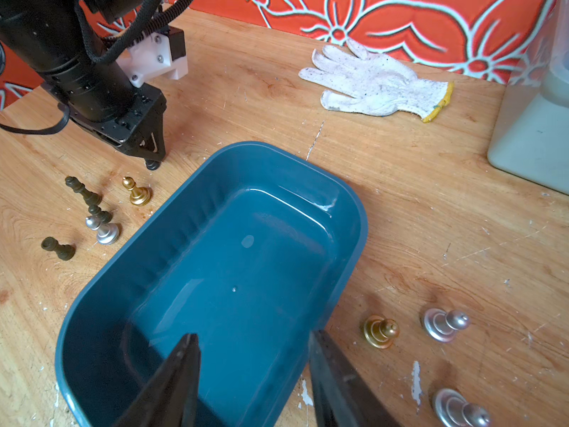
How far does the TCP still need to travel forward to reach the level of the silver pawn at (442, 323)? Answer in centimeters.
The gripper's remaining advance to be level with the silver pawn at (442, 323) is 7.8 centimeters.

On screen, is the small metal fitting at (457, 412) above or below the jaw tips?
In the camera image, the small metal fitting at (457, 412) is below the jaw tips.

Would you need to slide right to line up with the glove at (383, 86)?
yep

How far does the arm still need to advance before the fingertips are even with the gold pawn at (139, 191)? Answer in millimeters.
Ignoring sideways offset, the gold pawn at (139, 191) is ahead of the fingertips along the gripper's axis by 220 millimeters.

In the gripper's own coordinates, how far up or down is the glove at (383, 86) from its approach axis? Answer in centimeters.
The gripper's vertical error to the glove at (383, 86), expressed in its own frame, is 8.0 centimeters up.

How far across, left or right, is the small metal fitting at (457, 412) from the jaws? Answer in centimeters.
With respect to the gripper tips, the lateral displacement of the small metal fitting at (457, 412) is 14.5 centimeters to the right.

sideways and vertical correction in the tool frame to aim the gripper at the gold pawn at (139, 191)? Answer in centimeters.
The sideways and vertical offset from the gripper's axis to the gold pawn at (139, 191) is 15.0 centimeters to the left and 3.3 centimeters down.

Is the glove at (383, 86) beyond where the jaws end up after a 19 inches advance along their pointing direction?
nope

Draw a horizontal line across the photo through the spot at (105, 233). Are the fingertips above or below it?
The fingertips appear below the spot at (105, 233) in the photo.

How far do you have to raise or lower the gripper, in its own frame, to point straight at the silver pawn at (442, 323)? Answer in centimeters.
The TCP, moving up or down in the gripper's own frame to center on the silver pawn at (442, 323), needs to go 8.3 centimeters down.

